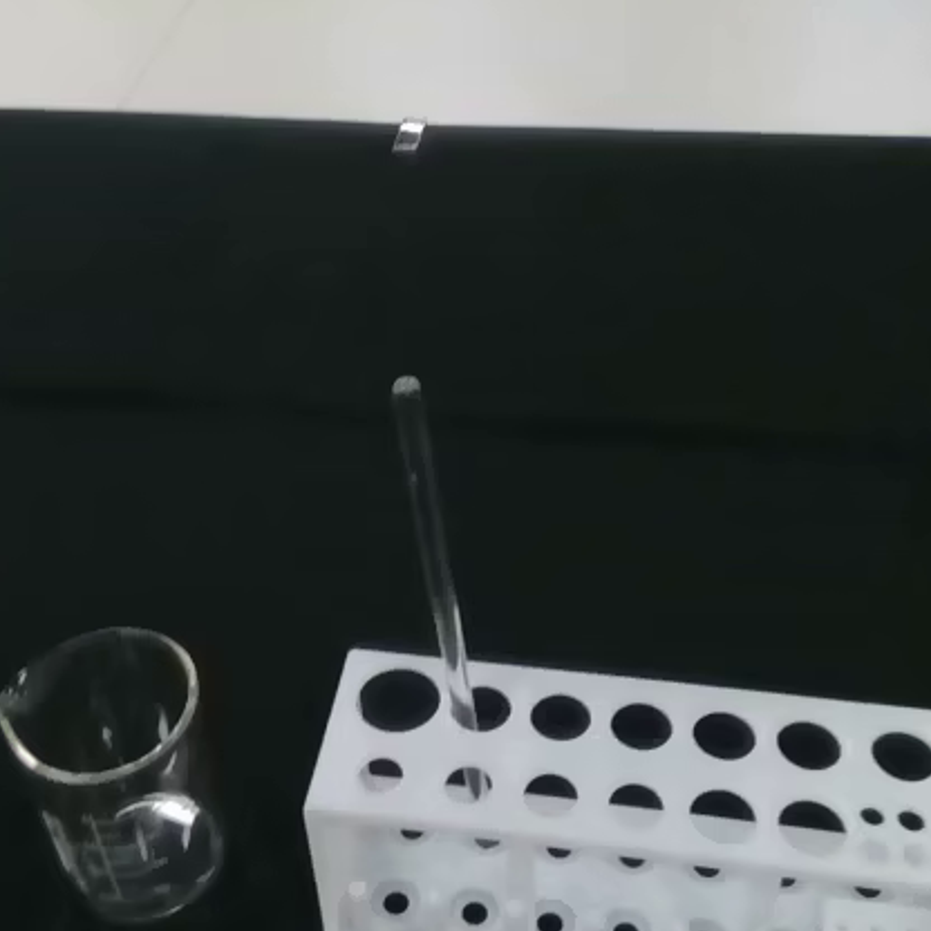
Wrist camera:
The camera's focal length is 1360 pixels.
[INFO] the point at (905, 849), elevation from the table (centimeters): 8.5
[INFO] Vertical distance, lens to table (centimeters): 47.9
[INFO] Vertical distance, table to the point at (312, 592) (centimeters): 0.0
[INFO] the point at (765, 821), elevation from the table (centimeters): 8.6
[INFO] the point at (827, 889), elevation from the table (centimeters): 7.2
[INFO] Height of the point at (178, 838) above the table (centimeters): 4.1
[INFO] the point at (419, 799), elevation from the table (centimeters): 8.6
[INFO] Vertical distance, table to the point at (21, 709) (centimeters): 8.5
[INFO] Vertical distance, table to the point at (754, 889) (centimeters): 6.5
